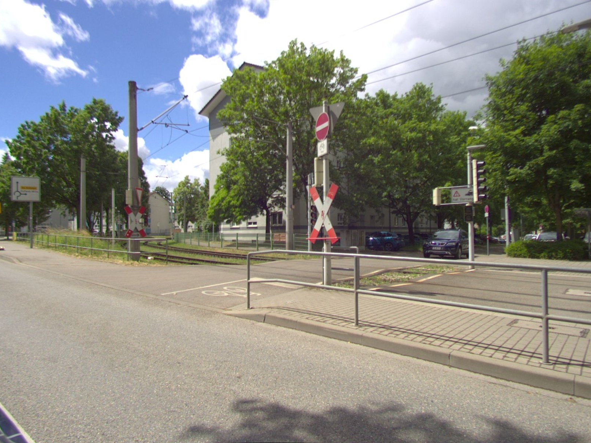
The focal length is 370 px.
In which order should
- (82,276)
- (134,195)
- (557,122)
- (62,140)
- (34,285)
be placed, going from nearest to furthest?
(34,285)
(82,276)
(557,122)
(62,140)
(134,195)

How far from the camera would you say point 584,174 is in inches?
670

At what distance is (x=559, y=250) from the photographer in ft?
59.3

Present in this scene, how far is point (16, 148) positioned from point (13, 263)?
23.9m

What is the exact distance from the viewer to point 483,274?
11154mm

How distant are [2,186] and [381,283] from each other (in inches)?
1713

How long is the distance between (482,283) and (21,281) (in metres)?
12.1

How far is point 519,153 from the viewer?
1822 centimetres

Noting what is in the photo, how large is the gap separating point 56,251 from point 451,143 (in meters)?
30.3

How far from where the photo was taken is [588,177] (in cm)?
1880

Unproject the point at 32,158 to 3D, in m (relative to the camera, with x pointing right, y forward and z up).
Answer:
(-24.94, 33.66, 5.79)

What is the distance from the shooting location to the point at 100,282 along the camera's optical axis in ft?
31.1

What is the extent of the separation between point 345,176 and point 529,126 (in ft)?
31.8

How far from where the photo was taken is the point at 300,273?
36.6ft

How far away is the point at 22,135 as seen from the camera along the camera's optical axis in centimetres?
3373

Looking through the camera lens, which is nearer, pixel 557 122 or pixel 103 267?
pixel 103 267

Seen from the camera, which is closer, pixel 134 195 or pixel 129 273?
pixel 129 273

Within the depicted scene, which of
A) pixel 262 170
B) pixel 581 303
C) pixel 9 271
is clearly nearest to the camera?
pixel 581 303

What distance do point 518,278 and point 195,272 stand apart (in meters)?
9.19

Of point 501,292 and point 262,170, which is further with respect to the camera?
point 262,170

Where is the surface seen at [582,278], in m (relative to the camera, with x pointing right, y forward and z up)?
(7.80, 10.49, -1.51)

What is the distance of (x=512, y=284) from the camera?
9.01 m

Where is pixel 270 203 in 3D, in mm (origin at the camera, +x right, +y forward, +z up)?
(-2450, 34909, 1667)
